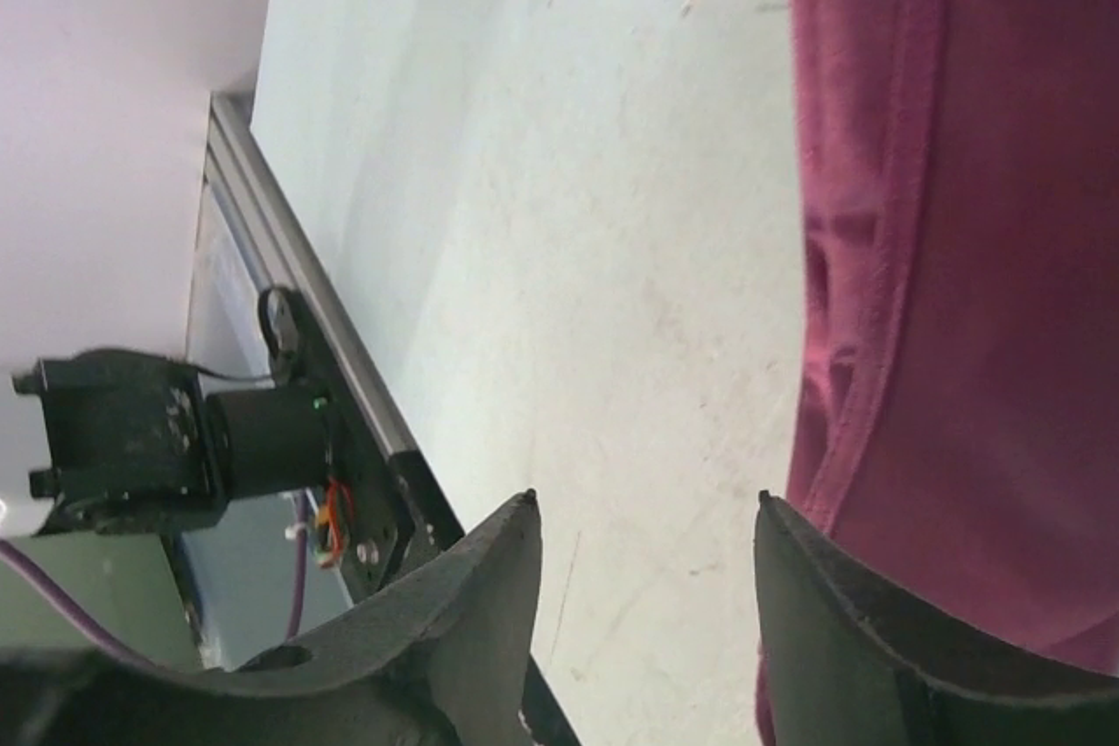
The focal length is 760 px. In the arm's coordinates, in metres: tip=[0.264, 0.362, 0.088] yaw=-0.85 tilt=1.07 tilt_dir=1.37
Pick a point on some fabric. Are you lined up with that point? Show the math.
Fabric: at (1048, 140)
Going straight down, the gripper lands at: (813, 470)
Gap right in the image: about 0.050 m
Gap up in the image: about 0.071 m
Image right, in the arm's axes = (cos(yaw), sin(yaw)) = (cos(-0.85), sin(-0.85)) = (0.660, -0.751)
Image up, in the arm's axes = (-sin(yaw), cos(yaw)) = (0.751, 0.660)
Move = gap right * image right + gap up * image up = 0.050 * (0.660, -0.751) + 0.071 * (0.751, 0.660) = (0.086, 0.009) m
New position = tip + move = (0.264, 0.362) + (0.086, 0.009) = (0.350, 0.371) m
Length of the move = sqrt(0.086^2 + 0.009^2) = 0.086 m
Lined up (within 0.02 m)? 0.086 >= 0.02, so no
